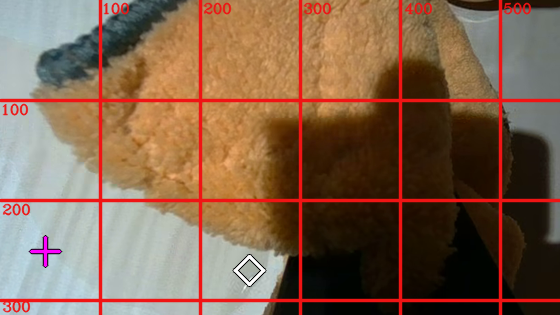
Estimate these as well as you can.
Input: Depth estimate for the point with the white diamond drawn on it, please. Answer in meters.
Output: 0.209
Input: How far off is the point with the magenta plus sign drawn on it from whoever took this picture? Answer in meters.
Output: 0.229
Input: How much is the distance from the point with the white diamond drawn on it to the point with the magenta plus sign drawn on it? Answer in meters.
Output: 0.100
